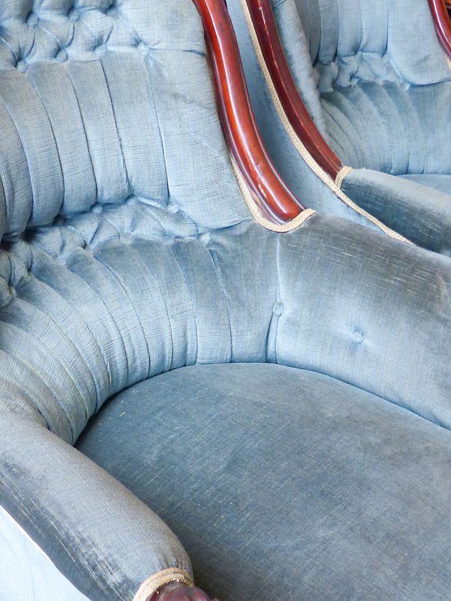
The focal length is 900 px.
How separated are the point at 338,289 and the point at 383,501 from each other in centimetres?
32

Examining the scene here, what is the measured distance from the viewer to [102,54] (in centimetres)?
122

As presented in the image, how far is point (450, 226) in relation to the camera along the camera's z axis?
1347 millimetres

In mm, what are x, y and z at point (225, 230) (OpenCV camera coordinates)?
(0, -97, 1285)

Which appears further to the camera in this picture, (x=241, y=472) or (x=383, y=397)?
(x=383, y=397)

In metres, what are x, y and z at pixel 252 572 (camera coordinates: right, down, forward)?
(0.03, 0.28, 0.92)

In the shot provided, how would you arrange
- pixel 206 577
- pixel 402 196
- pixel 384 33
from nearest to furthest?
1. pixel 206 577
2. pixel 402 196
3. pixel 384 33

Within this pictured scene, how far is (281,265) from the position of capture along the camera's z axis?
128 centimetres

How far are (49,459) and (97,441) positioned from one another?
252mm

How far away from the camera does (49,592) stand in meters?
0.87

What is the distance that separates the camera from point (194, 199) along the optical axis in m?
1.27

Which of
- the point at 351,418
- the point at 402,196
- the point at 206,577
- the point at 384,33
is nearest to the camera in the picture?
the point at 206,577

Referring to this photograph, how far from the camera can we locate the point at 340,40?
1.78 m

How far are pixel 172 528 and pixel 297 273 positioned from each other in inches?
17.3

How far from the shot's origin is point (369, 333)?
3.99ft

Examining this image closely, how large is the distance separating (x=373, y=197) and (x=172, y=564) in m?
0.84

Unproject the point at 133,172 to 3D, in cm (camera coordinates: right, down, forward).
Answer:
(-12, -17, 124)

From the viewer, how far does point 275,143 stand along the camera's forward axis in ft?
5.06

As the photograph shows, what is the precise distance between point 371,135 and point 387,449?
0.83 m

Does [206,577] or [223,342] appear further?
[223,342]

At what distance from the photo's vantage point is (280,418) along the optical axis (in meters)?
1.13

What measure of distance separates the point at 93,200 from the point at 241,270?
0.73 feet

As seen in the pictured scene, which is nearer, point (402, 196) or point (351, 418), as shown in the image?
point (351, 418)
